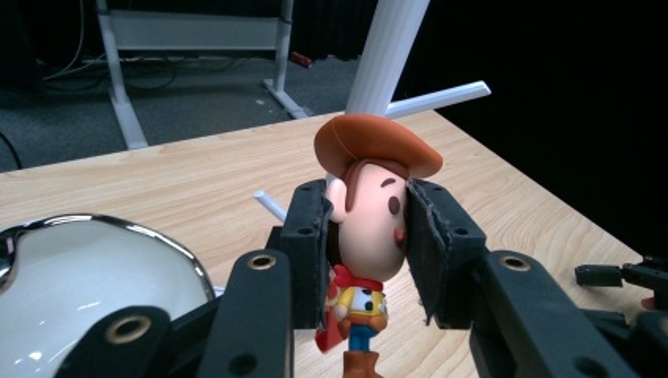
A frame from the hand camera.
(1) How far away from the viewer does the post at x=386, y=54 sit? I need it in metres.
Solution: 0.14 m.
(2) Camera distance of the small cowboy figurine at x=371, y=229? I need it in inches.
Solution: 4 in.
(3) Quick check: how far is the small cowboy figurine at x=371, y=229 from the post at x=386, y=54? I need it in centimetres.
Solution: 9 cm.
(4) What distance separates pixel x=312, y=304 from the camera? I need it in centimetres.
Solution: 8 cm.
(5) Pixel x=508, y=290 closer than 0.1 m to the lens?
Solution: Yes.
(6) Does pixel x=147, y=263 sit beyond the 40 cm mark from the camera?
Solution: No.
